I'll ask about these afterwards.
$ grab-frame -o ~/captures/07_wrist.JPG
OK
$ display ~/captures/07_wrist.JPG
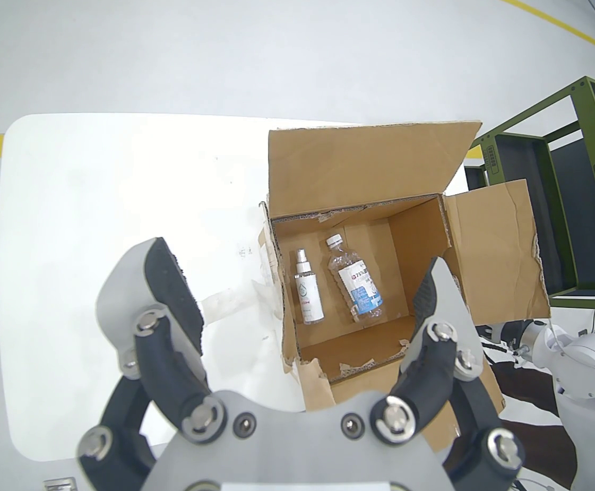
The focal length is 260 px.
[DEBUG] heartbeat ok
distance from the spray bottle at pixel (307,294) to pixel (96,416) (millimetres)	407
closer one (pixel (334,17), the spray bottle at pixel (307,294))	spray bottle at pixel (307,294)
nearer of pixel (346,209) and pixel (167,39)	pixel (346,209)
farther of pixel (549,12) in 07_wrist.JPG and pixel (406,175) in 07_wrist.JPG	pixel (549,12) in 07_wrist.JPG
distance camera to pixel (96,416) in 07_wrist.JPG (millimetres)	393
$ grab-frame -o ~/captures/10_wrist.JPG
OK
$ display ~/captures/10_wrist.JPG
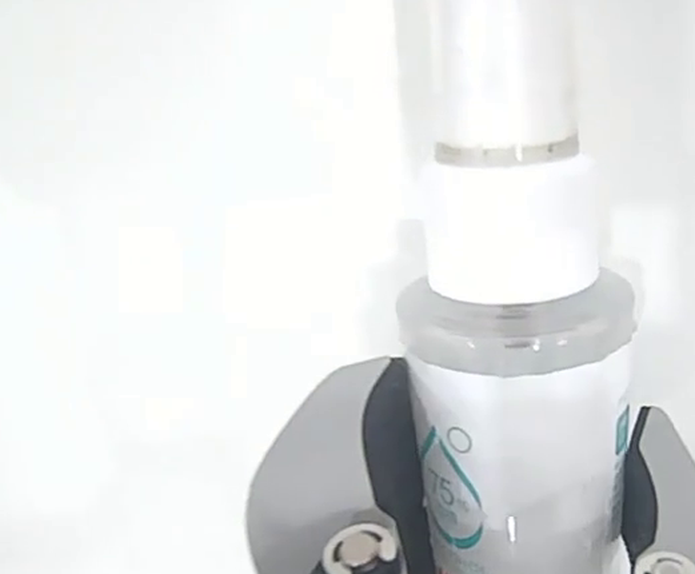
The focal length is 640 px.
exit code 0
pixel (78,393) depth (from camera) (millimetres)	159
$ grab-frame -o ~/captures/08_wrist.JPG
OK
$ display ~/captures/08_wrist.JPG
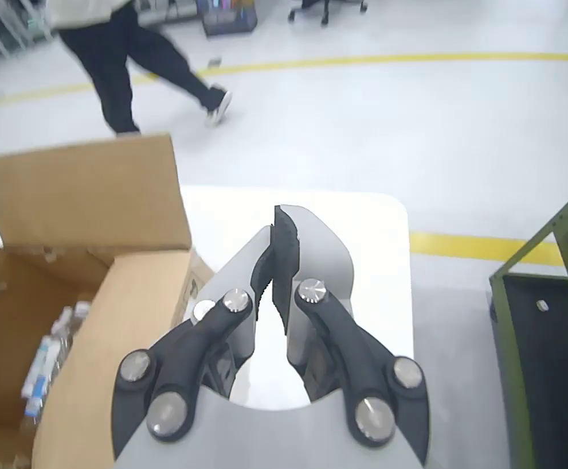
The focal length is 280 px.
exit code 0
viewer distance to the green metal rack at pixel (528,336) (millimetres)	769
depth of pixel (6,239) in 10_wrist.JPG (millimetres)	148
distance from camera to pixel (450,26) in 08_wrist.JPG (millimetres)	1988
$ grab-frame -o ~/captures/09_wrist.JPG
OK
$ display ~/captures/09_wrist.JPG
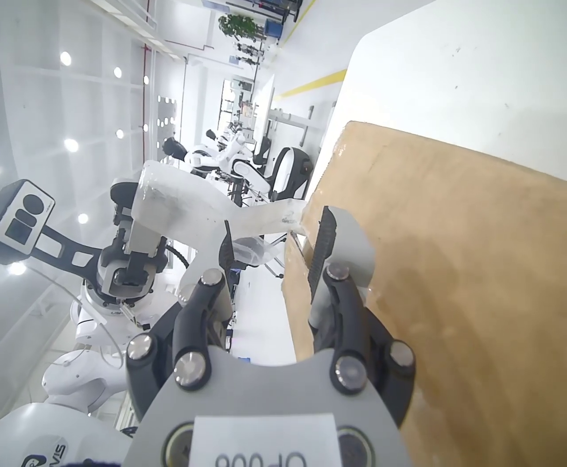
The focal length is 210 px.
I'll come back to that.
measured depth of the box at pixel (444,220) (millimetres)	91
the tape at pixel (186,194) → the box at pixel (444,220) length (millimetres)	149
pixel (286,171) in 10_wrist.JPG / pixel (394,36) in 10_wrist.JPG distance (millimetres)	30
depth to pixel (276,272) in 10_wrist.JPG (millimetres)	135
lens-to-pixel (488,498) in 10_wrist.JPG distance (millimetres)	104
